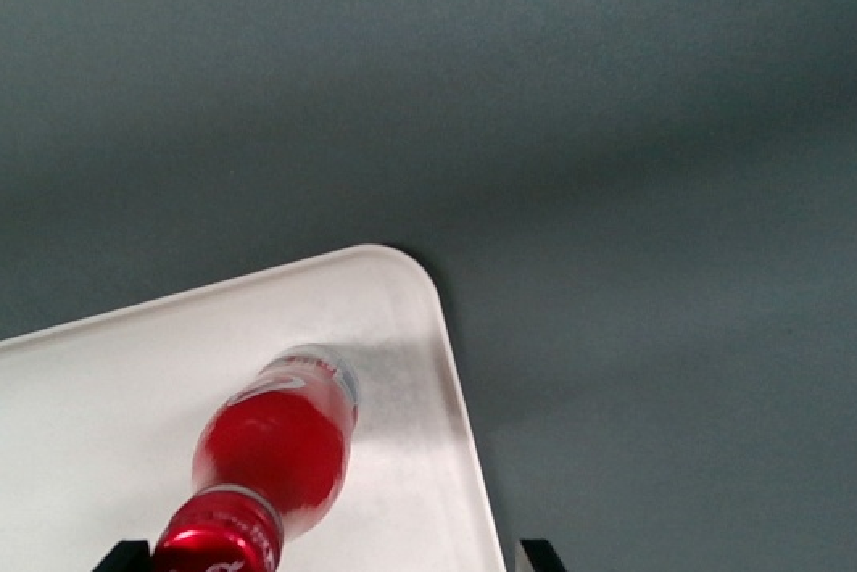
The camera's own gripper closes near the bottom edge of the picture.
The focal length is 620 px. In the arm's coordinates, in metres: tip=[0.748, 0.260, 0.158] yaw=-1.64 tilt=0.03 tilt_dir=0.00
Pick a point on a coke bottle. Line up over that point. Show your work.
Coke bottle: at (271, 455)
Going straight down, the gripper lands at: (337, 492)
Gap right in the picture: about -0.017 m
Gap up in the picture: about 0.018 m
Picture right, in the arm's axes = (cos(yaw), sin(yaw)) = (cos(-1.64), sin(-1.64)) = (-0.069, -0.998)
Picture up, in the arm's axes = (-sin(yaw), cos(yaw)) = (0.998, -0.069)
Move = gap right * picture right + gap up * picture up = -0.017 * (-0.069, -0.998) + 0.018 * (0.998, -0.069) = (0.019, 0.016) m
New position = tip + move = (0.748, 0.260) + (0.019, 0.016) = (0.767, 0.276) m
Distance to move = sqrt(0.019^2 + 0.016^2) = 0.025 m
Lined up before the move (within 0.02 m)? 0.025 >= 0.02, so no
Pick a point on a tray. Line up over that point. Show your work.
Tray: at (2, 460)
Going straight down, the gripper lands at: (337, 492)
Gap right in the picture: about -0.180 m
Gap up in the picture: about -0.020 m, ignoring height (the point only appears above the landing spot because of the viewpoint)
Picture right, in the arm's axes = (cos(yaw), sin(yaw)) = (cos(-1.64), sin(-1.64)) = (-0.069, -0.998)
Picture up, in the arm's axes = (-sin(yaw), cos(yaw)) = (0.998, -0.069)
Move = gap right * picture right + gap up * picture up = -0.180 * (-0.069, -0.998) + (-0.020) * (0.998, -0.069) = (-0.008, 0.181) m
New position = tip + move = (0.748, 0.260) + (-0.008, 0.181) = (0.740, 0.441) m
Distance to move = sqrt((-0.008)^2 + 0.181^2) = 0.181 m
Lined up before the move (within 0.02 m)? 0.181 >= 0.02, so no
